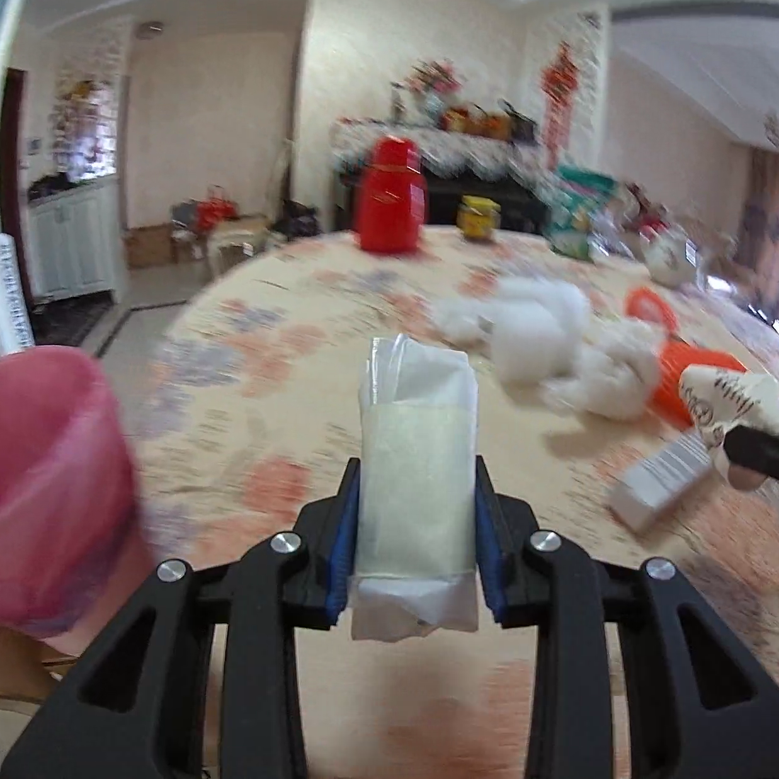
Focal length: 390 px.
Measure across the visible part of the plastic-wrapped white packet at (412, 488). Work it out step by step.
Actual span ≈ 3.1 cm
Opposite edges: (361, 488), (474, 488)
Span in pixels = 474 - 361 = 113 px
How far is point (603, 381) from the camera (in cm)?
28.4
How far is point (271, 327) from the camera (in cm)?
41.2
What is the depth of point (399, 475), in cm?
10.7
